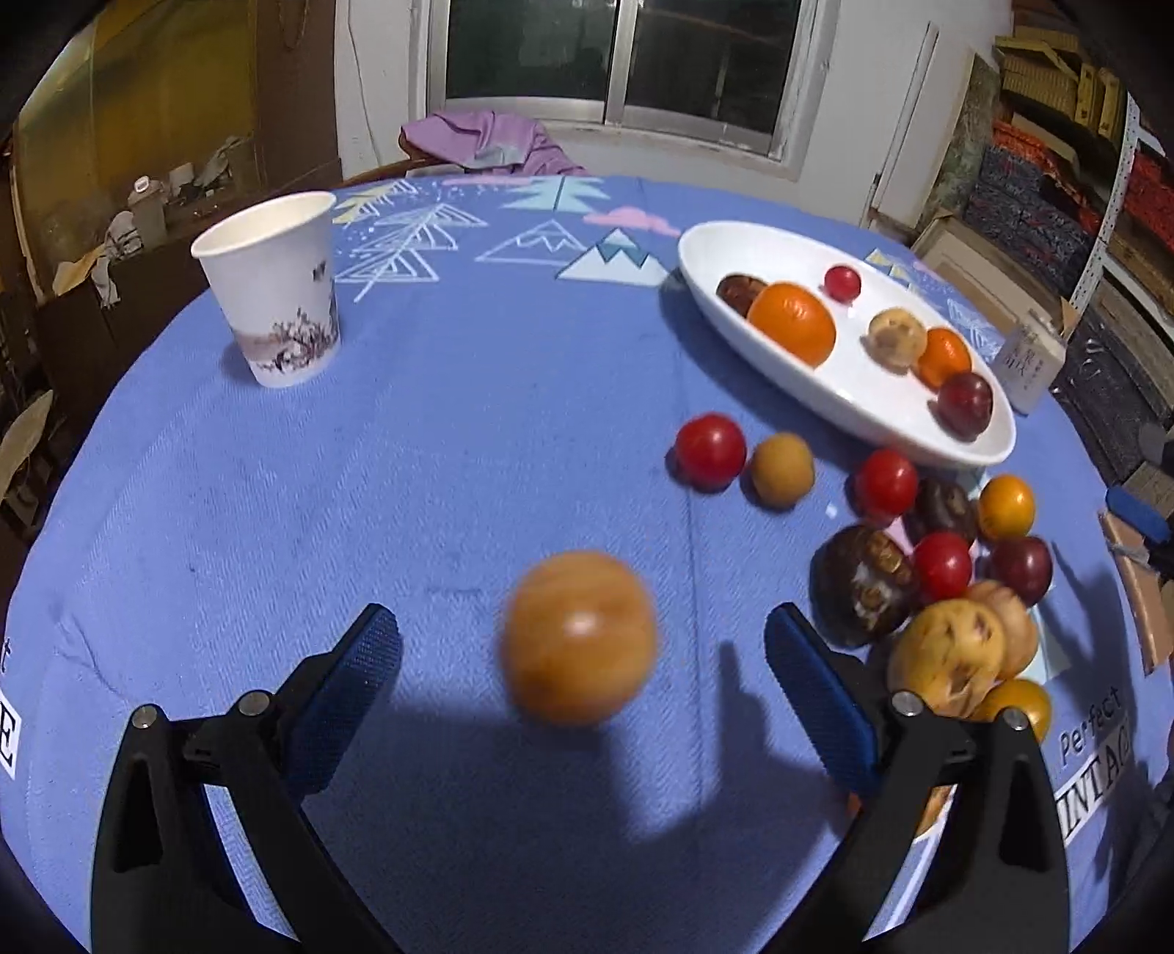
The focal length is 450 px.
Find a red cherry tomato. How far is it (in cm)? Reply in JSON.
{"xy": [711, 445], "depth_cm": 15.6}
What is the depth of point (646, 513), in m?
0.162
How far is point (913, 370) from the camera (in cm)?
24.9
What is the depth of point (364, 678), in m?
0.087
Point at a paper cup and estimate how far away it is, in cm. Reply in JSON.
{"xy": [266, 260], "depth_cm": 13.5}
